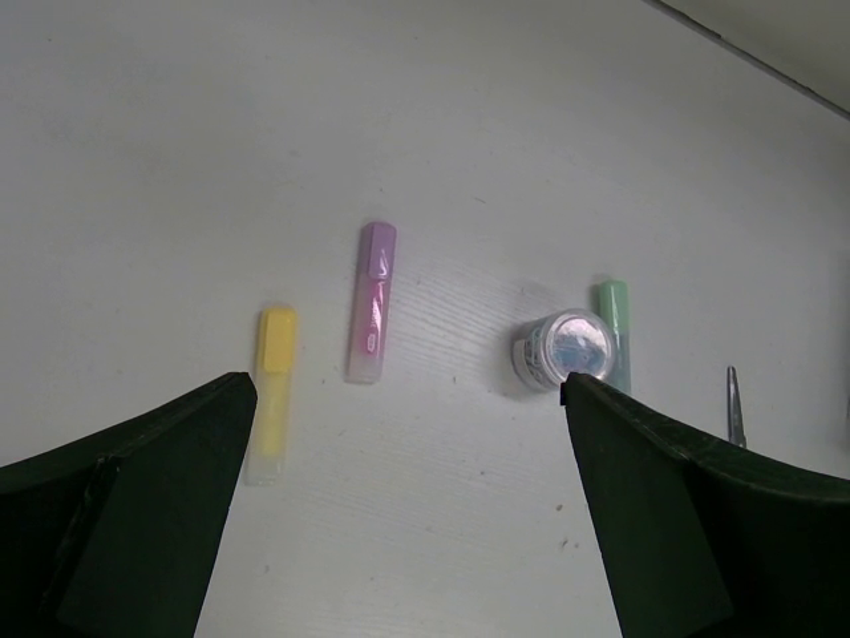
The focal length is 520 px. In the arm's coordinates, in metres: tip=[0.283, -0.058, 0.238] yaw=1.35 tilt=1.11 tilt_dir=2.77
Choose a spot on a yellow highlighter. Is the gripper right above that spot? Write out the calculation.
Yellow highlighter: at (279, 322)
Where the gripper would land: (327, 410)
Gap right in the picture ≈ -0.035 m
Gap up in the picture ≈ 0.058 m
Picture right, in the arm's axes = (cos(yaw), sin(yaw)) = (cos(1.35), sin(1.35)) = (0.219, 0.976)
Picture up, in the arm's axes = (-sin(yaw), cos(yaw)) = (-0.976, 0.219)
Move = gap right × picture right + gap up × picture up = -0.035 × (0.219, 0.976) + 0.058 × (-0.976, 0.219) = (-0.064, -0.021) m
New position = tip + move = (0.283, -0.058) + (-0.064, -0.021) = (0.219, -0.079) m
Distance to move = √((-0.064)² + (-0.021)²) = 0.067 m
Lined up (within 0.02 m)? 0.067 ≥ 0.02, so no
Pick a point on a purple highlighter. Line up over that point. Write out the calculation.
Purple highlighter: at (376, 259)
Where the gripper would land: (327, 410)
Gap right in the picture ≈ 0.031 m
Gap up in the picture ≈ 0.107 m
Picture right, in the arm's axes = (cos(yaw), sin(yaw)) = (cos(1.35), sin(1.35)) = (0.219, 0.976)
Picture up, in the arm's axes = (-sin(yaw), cos(yaw)) = (-0.976, 0.219)
Move = gap right × picture right + gap up × picture up = 0.031 × (0.219, 0.976) + 0.107 × (-0.976, 0.219) = (-0.098, 0.054) m
New position = tip + move = (0.283, -0.058) + (-0.098, 0.054) = (0.185, -0.004) m
Distance to move = √((-0.098)² + 0.054²) = 0.112 m
Already lined up (within 0.02 m)? 0.112 ≥ 0.02, so no
